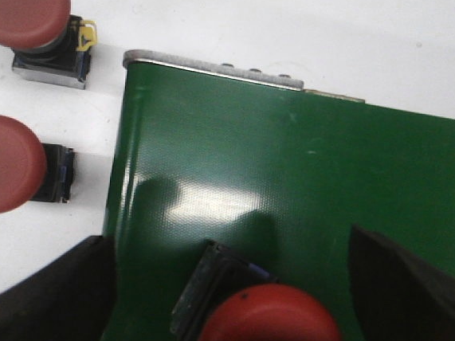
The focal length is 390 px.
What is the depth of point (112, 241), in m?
0.11
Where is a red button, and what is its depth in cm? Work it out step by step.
Pixel: (10, 154)
Edge pixels: (11, 118), (11, 209)
Span in pixels = 209 - 118 = 91 px
Physical span ≈ 3.5 cm
Distance = focal length * physical span / span in pixels = 390 * 3.5 / 91 = 15.0 cm
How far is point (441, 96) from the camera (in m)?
0.28
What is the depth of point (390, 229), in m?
0.18
